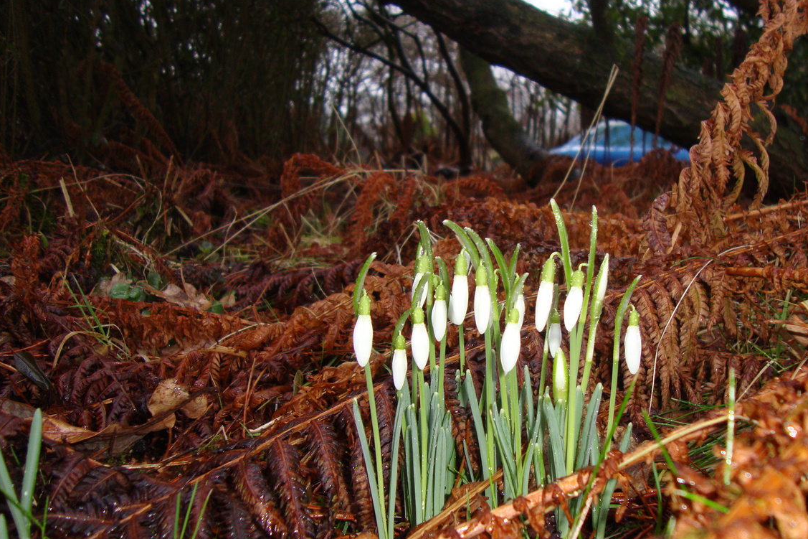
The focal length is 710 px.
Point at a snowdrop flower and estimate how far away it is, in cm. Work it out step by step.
Position in the image: (363, 330)
Edge pixels: (361, 365), (365, 291)
Size in the image = √((365 − 361)² + (365 − 291)²) = 74 px
Actual size ≈ 3.2 cm
Distance from the camera = focal length × actual size / size in the image = 710 × 3.2 / 74 = 30.7 cm
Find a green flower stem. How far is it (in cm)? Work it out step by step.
Position in the image: (616, 364)
Edge pixels: (604, 455), (634, 278)
Size in the image = √((634 − 604)² + (455 − 278)²) = 180 px
Actual size ≈ 8.0 cm
Distance from the camera = focal length × actual size / size in the image = 710 × 8.0 / 180 = 31.6 cm
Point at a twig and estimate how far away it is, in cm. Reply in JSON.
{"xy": [463, 534], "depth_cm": 30.3}
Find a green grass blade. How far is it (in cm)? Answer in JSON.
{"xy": [8, 491], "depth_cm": 26.9}
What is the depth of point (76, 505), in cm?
31.2
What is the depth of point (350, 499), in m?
0.366
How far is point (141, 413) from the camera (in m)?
0.432
